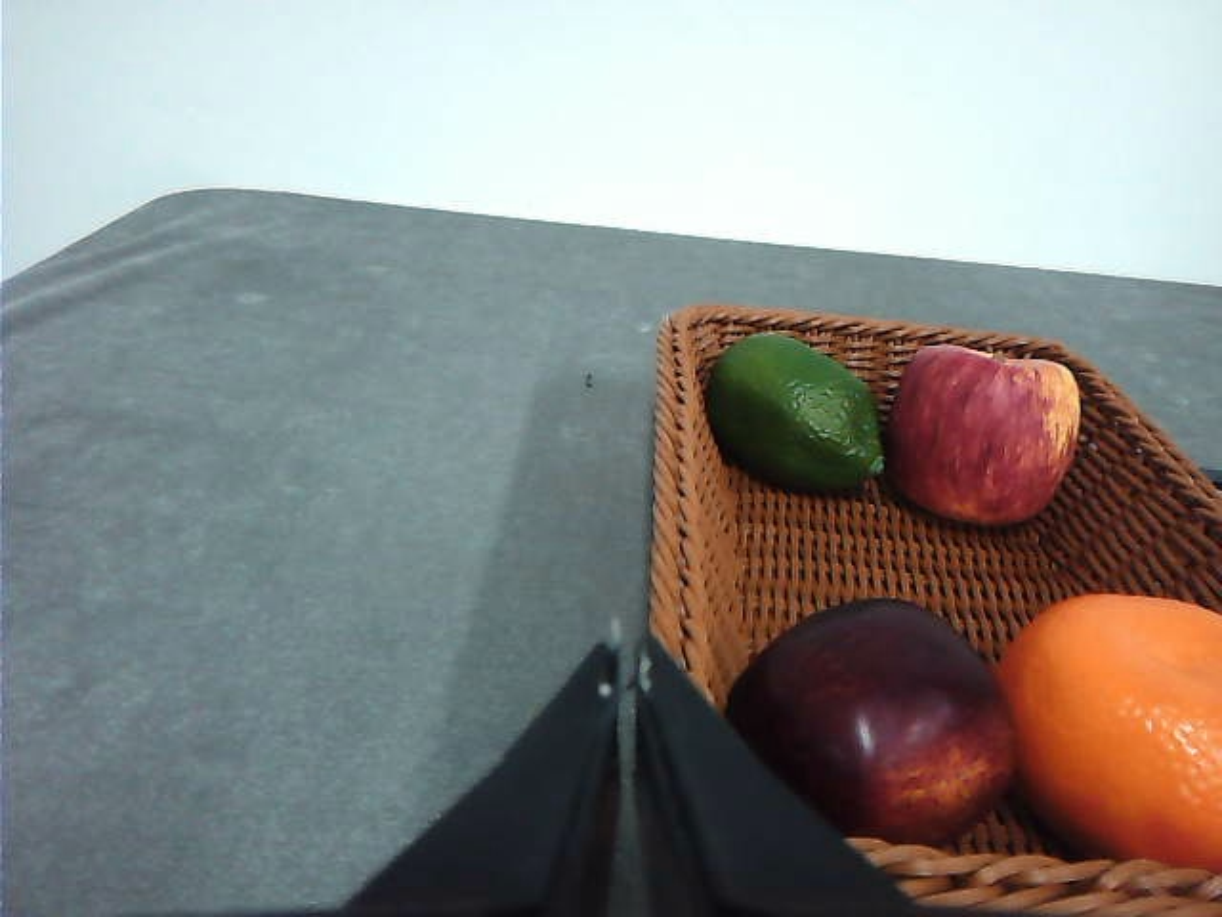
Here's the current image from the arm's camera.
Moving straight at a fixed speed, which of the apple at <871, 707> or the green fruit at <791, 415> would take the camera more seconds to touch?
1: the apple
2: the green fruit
2: the green fruit

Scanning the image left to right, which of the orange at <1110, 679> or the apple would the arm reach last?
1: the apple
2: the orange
2: the orange

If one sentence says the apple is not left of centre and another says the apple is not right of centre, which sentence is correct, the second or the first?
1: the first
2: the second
1: the first

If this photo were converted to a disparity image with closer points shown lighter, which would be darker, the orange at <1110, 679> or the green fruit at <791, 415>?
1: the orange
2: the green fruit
2: the green fruit

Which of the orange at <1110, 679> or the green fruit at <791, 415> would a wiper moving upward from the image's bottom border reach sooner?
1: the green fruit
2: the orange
2: the orange

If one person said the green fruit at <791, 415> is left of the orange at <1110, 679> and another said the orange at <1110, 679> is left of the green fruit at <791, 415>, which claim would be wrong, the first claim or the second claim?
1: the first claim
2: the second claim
2: the second claim

